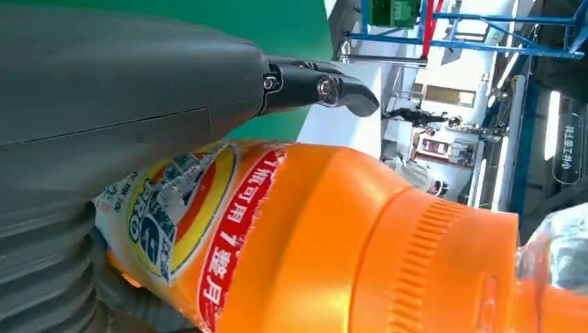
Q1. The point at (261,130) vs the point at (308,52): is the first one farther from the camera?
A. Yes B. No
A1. B. No

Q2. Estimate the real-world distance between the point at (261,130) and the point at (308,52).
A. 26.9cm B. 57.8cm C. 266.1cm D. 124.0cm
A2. A. 26.9cm

